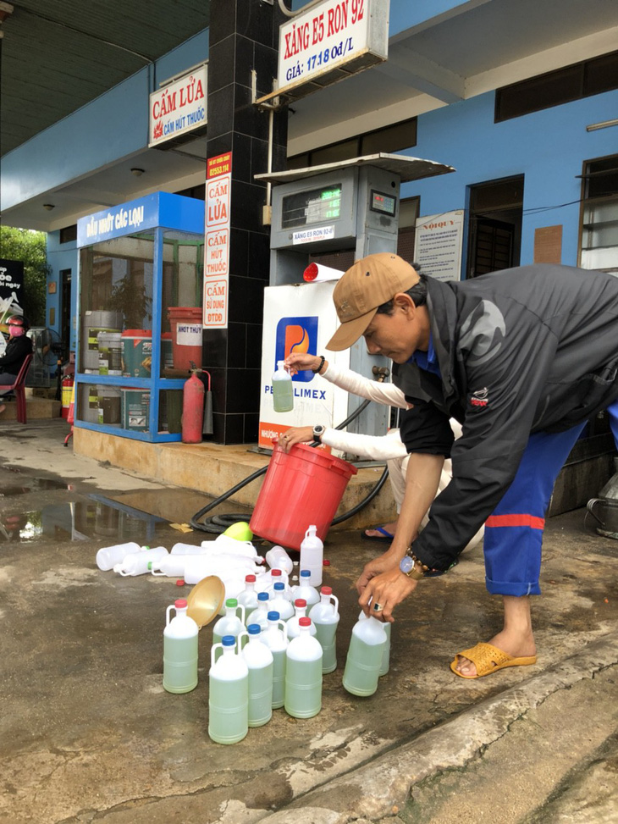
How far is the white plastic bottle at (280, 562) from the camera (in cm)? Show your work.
Endpoints: (273, 546), (290, 574)
Actual span ≈ 18.1 cm
Apparent span = sqrt((290 - 273)^2 + (574 - 546)^2) = 33 px
Focal length ≈ 650 px
Depth = focal length * actual span / apparent span = 650 * 18.1 / 33 = 356.5 cm
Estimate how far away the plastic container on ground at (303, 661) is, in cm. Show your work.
Endpoints: (305, 616), (302, 719)
Actual span ≈ 33.8 cm
Apparent span = sqrt((305 - 302)^2 + (719 - 616)^2) = 103 px
Depth = focal length * actual span / apparent span = 650 * 33.8 / 103 = 213.3 cm
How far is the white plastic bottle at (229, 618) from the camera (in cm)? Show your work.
Endpoints: (235, 598), (235, 638)
Actual span ≈ 13.7 cm
Apparent span = 638 - 598 = 40 px
Depth = focal length * actual span / apparent span = 650 * 13.7 / 40 = 222.6 cm
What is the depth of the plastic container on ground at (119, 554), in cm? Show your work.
Endpoints: (95, 560), (141, 548)
Actual span ≈ 26.3 cm
Apparent span = sqrt((141 - 95)^2 + (560 - 548)^2) = 48 px
Depth = focal length * actual span / apparent span = 650 * 26.3 / 48 = 356.1 cm
